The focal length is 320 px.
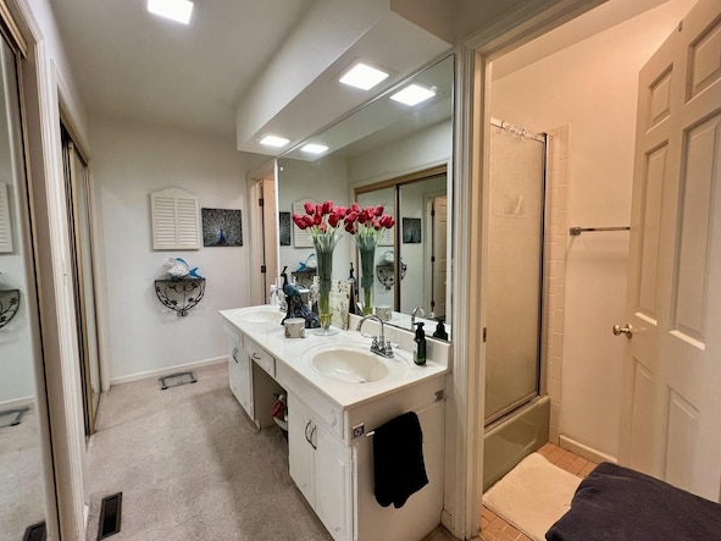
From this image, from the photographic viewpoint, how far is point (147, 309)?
326 centimetres

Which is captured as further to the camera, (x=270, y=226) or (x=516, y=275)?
(x=270, y=226)

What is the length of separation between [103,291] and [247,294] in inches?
55.7

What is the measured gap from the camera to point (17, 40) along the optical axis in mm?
1085

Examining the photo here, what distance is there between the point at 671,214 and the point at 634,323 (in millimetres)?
572

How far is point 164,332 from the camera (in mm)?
3355

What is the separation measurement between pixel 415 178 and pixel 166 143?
2.84m

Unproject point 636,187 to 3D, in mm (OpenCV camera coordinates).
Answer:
(1322, -399, 1567)

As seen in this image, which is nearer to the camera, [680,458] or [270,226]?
[680,458]

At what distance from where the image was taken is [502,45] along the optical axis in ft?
4.33

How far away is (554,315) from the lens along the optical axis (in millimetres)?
2215

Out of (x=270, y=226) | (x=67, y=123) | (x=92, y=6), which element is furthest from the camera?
(x=270, y=226)

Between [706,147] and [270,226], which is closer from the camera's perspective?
[706,147]

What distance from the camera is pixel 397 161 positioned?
1985 millimetres

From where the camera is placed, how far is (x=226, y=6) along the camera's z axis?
164 centimetres

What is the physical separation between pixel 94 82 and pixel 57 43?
82 cm

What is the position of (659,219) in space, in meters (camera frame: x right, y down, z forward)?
(1.23, -0.21, 1.35)

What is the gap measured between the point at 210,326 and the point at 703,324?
12.7 feet

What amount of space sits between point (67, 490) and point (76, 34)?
2.41 metres

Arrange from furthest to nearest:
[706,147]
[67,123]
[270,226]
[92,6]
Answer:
[270,226]
[67,123]
[92,6]
[706,147]

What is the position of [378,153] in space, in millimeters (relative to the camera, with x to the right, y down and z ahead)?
(116, -778, 2093)

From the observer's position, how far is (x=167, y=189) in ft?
10.7

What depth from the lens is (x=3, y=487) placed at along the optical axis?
43.5 inches
